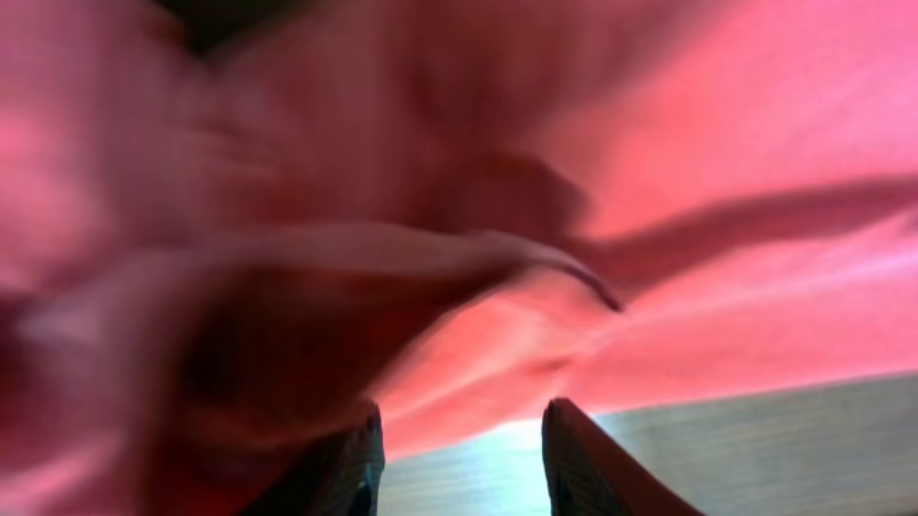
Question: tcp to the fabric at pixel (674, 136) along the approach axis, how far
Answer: I'd say 2.5 inches.

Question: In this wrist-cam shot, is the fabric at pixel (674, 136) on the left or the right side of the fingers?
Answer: Confirmed: right.

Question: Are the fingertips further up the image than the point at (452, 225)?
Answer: No.

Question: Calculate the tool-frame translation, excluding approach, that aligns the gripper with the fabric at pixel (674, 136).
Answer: Move 2.4 inches right and 1.8 inches up.

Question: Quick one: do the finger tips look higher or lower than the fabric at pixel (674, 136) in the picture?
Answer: The finger tips are lower in the picture.

